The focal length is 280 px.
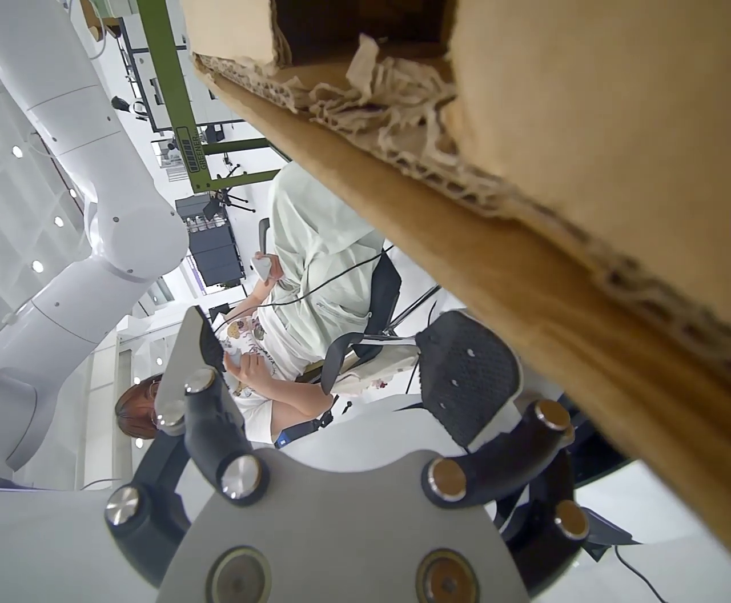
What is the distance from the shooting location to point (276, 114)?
0.07 meters

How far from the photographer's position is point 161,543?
2.16 inches

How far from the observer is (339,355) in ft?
2.26

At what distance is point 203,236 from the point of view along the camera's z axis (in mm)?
4224

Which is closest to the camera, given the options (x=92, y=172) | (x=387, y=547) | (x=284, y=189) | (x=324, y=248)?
(x=387, y=547)

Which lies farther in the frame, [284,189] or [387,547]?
[284,189]

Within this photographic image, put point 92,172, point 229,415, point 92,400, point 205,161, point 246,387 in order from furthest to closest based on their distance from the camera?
point 92,400, point 246,387, point 205,161, point 92,172, point 229,415

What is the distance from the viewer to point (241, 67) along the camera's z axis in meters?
0.09

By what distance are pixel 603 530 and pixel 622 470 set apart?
0.520ft

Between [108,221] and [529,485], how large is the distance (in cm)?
44.4

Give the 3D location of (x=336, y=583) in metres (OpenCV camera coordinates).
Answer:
(-0.003, 0.052, 0.044)

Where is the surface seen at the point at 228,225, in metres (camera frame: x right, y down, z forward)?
(-2.071, -1.063, 4.362)

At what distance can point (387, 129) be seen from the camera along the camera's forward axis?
0.04 metres

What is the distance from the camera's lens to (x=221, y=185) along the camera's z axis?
739mm

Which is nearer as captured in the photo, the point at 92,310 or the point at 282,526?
the point at 282,526

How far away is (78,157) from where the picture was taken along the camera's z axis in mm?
285

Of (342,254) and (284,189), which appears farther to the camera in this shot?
(342,254)

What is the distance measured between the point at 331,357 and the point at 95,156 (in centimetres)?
58.4

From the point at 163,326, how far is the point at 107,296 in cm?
566.7

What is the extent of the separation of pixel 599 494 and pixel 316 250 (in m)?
0.69

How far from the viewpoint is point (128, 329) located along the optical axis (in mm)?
4682

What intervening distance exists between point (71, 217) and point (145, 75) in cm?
602.8

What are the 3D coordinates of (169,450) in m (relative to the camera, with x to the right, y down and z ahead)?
(-0.053, 0.045, 0.074)
